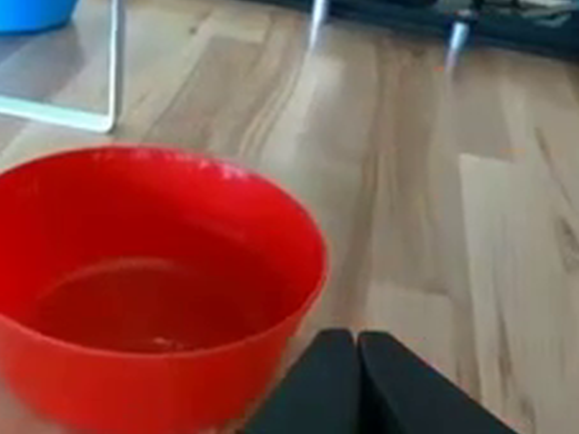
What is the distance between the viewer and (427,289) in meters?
0.35

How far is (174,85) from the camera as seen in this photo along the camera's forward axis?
0.50 meters

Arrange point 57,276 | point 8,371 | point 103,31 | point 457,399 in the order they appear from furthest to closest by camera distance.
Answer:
point 103,31 → point 57,276 → point 8,371 → point 457,399

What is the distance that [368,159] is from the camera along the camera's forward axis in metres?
0.45

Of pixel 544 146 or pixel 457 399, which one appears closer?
pixel 457 399

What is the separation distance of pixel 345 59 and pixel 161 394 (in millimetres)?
380

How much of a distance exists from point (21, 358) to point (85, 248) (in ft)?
0.28

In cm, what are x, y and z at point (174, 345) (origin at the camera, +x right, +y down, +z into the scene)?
(-4.1, 4.6, 29.6)

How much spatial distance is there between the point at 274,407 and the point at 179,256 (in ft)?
0.82

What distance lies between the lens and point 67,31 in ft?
1.79

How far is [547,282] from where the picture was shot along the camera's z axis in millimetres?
372

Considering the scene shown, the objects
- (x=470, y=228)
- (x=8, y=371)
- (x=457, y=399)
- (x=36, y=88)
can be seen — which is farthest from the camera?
(x=36, y=88)

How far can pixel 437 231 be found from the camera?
0.40 metres

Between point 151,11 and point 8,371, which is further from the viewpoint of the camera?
point 151,11

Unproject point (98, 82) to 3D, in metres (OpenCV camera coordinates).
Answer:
(-0.112, -0.078, 0.485)

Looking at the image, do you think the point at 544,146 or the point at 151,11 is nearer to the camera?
the point at 544,146

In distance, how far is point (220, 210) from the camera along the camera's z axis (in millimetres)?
319

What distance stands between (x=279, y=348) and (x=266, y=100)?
0.859ft

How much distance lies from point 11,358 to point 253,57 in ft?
1.16

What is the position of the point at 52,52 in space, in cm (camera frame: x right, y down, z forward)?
(-14.7, -10.1, 51.2)

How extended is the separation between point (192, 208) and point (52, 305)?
0.06m

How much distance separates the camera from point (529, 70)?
613mm

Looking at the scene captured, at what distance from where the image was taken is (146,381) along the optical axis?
23.6cm
